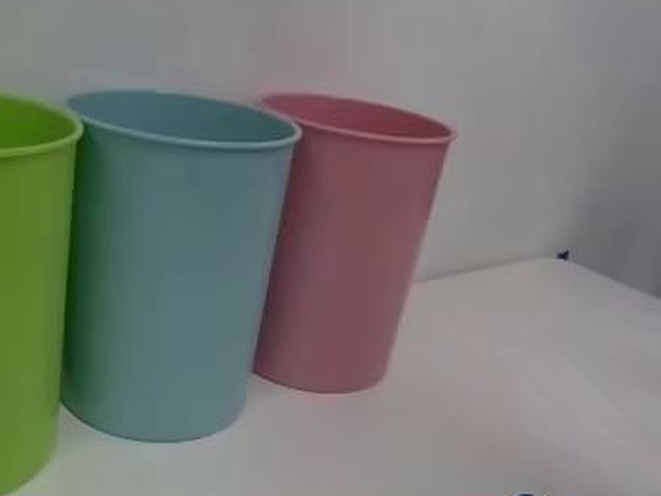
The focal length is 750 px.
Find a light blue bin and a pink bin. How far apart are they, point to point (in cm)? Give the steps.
Light blue bin: pixel (175, 231), depth ≈ 46.9 cm
Pink bin: pixel (358, 203), depth ≈ 57.0 cm
Difference in the image plane ≈ 13.5 cm
Depth difference = 57.0 − 46.9 = 10.1 cm
Straight-line distance = √(difference in the image plane² + depth difference²) = √(13.5² + 10.1²) = 16.9 cm
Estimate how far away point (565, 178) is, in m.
1.030
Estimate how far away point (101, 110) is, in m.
0.560
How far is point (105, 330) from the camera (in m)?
0.511
